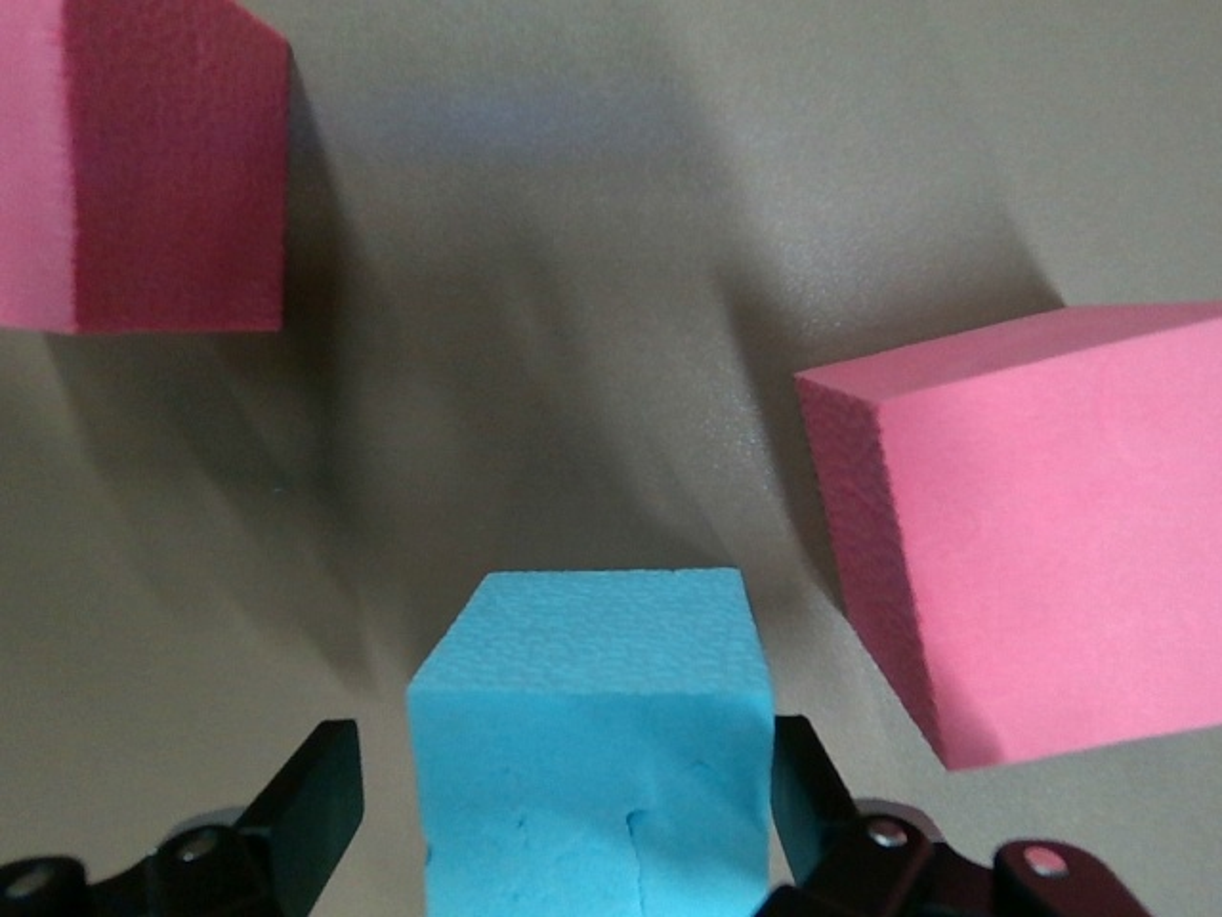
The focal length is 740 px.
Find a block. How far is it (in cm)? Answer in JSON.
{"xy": [592, 707], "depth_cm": 11.2}
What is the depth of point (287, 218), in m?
0.158
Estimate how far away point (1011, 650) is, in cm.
10.5
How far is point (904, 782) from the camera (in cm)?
17.3
